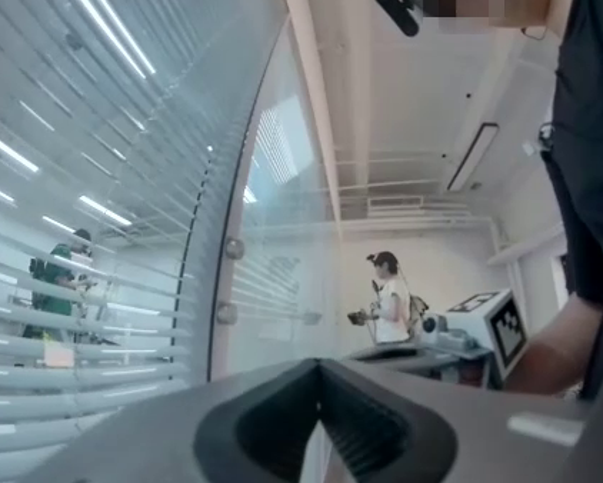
### Pixel (x=222, y=180) from pixel (x=470, y=350), distance, in millimeters?
395 mm

### How do pixel (x=386, y=176) and pixel (x=470, y=350) compare, which is closer to the camera?
pixel (x=470, y=350)

### Please report the distance between the lens and pixel (x=430, y=229). (Unit: millimeters)
3660 mm

